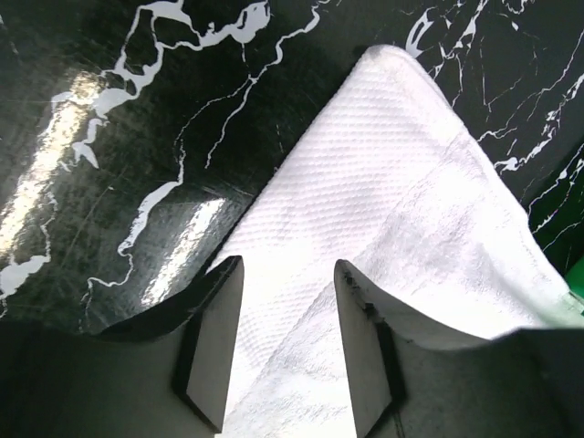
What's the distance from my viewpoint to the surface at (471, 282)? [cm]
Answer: Estimated at 26.8 cm.
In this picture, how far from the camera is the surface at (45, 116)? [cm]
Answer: Estimated at 14.9 cm.
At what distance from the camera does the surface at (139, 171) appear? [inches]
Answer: The depth is 6.7 in.
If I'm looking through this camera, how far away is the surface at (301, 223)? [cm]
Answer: Around 20.2 cm.
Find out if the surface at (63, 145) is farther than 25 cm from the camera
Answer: no
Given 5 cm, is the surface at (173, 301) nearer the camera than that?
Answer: no
